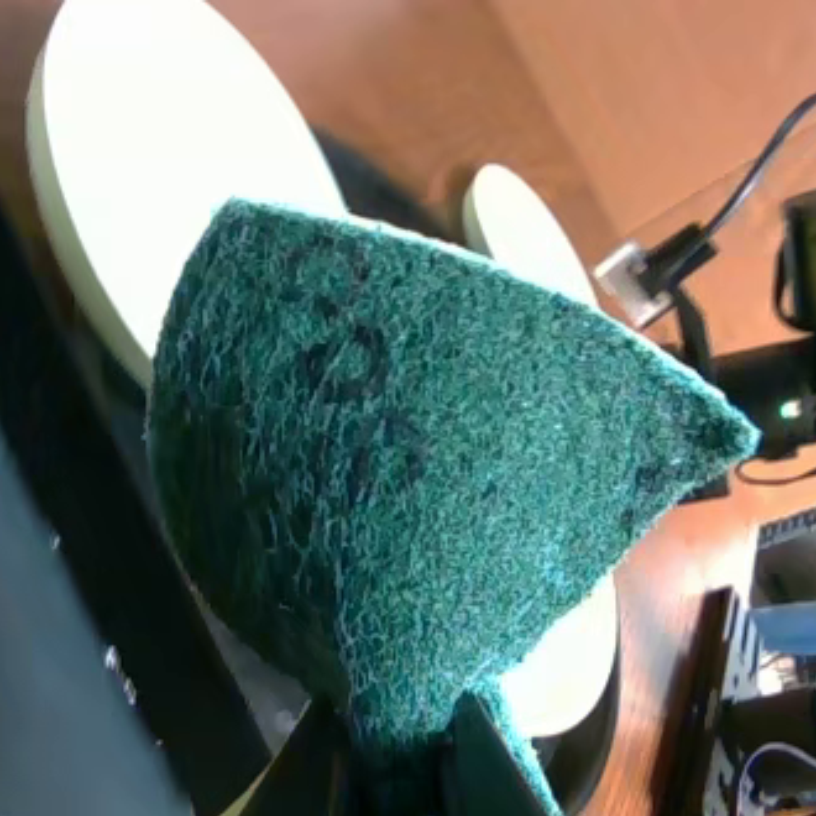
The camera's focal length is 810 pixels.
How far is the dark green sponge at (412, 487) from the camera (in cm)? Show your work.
Actual size ≈ 5.7 cm
Edge pixels: (179, 286), (558, 614)
Apparent size = √((558 - 179)² + (614 - 286)²) = 501 px
Depth = focal length × actual size / apparent size = 810 × 5.7 / 501 = 9.2 cm
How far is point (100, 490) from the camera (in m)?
0.229
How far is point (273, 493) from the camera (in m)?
0.088
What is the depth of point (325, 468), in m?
0.086
